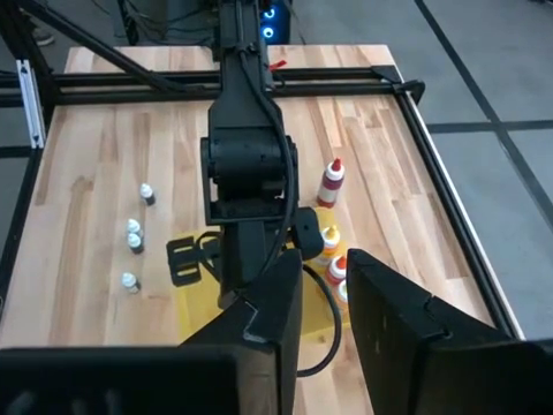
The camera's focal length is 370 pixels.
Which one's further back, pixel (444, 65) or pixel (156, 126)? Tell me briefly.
It's pixel (444, 65).
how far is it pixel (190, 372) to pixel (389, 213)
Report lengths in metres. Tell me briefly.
Best guess: 0.678 meters.
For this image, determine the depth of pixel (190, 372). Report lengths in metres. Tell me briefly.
The depth is 0.035 meters.
